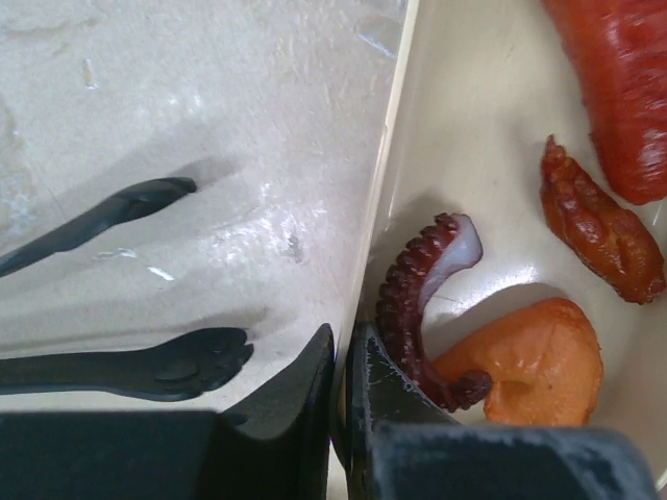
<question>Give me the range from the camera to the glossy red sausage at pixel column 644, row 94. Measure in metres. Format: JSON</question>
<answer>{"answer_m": 0.108}</answer>
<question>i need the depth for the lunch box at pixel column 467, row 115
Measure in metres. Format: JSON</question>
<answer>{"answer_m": 0.139}</answer>
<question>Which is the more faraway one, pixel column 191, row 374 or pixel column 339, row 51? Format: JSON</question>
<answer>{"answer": "pixel column 191, row 374"}</answer>
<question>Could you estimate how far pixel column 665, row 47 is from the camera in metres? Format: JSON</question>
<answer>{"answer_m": 0.104}</answer>
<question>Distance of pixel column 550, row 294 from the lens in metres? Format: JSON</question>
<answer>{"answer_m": 0.148}</answer>
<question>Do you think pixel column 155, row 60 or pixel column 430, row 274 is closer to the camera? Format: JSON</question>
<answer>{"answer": "pixel column 430, row 274"}</answer>
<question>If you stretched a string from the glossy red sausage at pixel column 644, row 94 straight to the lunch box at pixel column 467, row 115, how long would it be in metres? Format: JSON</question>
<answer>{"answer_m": 0.049}</answer>
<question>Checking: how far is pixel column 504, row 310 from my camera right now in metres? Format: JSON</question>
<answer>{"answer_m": 0.150}</answer>
